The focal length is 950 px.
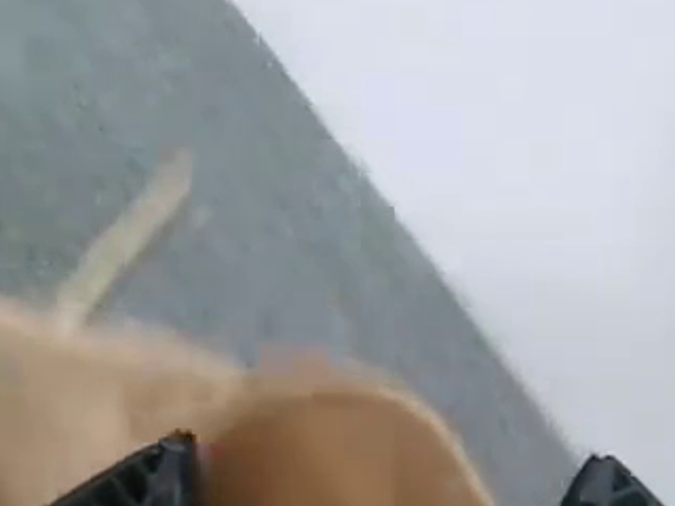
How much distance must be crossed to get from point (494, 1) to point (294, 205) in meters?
0.127

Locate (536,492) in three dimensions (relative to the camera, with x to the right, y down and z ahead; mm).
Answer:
(91, 110, 438)

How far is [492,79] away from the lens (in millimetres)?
426

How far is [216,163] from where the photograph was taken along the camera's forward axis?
0.442 meters

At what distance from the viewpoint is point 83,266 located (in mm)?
382

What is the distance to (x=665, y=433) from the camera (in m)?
0.453

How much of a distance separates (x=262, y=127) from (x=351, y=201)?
56 millimetres

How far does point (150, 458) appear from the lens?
4.86 inches

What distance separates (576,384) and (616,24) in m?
0.174

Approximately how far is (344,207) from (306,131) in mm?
43

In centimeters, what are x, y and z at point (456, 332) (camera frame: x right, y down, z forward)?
(5.7, 3.8, 45.7)

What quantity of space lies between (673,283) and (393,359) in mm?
124

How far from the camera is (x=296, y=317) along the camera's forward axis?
0.420 metres

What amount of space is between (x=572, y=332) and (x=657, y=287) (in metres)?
0.049

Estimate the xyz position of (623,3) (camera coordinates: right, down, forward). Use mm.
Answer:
(108, -94, 376)

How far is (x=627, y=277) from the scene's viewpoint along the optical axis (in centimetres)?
42.9

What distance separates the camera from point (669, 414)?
449 mm

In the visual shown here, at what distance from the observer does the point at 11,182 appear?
0.386 m
